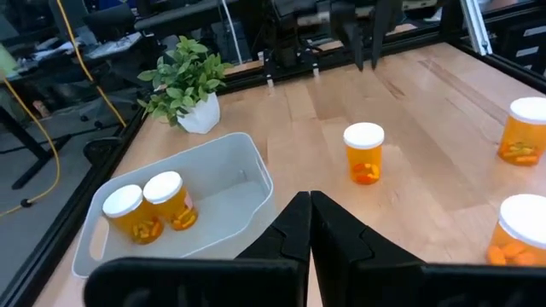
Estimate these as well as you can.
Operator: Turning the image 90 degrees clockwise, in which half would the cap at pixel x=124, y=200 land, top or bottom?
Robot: Top.
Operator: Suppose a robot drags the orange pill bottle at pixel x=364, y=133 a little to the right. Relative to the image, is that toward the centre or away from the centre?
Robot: Away from the centre.
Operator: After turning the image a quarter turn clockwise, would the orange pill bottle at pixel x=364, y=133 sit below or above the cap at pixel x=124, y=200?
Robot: Below.
